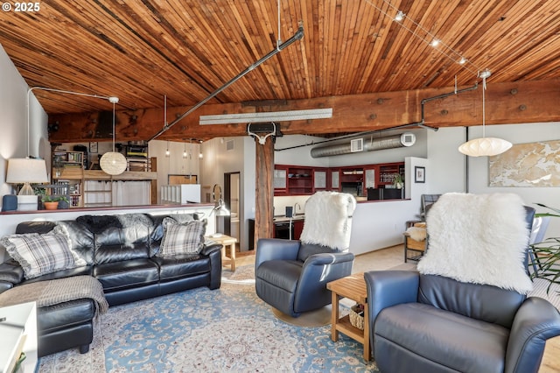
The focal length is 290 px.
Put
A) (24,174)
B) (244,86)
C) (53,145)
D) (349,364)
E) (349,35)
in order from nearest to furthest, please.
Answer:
(349,364) → (349,35) → (24,174) → (244,86) → (53,145)

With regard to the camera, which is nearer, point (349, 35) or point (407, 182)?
point (349, 35)

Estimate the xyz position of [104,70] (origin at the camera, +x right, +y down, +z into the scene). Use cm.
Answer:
(-214, -142, 349)

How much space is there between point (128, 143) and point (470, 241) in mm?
8816

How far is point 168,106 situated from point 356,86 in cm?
316

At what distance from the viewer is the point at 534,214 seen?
1953mm

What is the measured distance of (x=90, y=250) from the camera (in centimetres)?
331

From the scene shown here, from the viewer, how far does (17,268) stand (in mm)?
2658

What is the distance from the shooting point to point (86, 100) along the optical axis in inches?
182

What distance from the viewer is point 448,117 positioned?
4.16 meters

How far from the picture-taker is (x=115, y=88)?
412cm

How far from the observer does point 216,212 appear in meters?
4.77

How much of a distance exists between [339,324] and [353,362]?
12.9 inches

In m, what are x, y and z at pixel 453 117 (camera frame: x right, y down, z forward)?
(2.52, -1.00, 4.15)

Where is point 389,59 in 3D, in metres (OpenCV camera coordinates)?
(1.24, -1.43, 3.23)

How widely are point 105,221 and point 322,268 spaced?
2764mm

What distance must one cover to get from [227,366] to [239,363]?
0.09 meters

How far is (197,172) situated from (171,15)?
7.69m

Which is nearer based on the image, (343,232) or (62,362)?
(62,362)

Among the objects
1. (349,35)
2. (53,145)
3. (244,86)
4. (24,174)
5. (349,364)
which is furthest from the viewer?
(53,145)

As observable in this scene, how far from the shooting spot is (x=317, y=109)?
455 cm

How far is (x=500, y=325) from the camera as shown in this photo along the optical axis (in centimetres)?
184

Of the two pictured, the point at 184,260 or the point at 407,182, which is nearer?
the point at 184,260
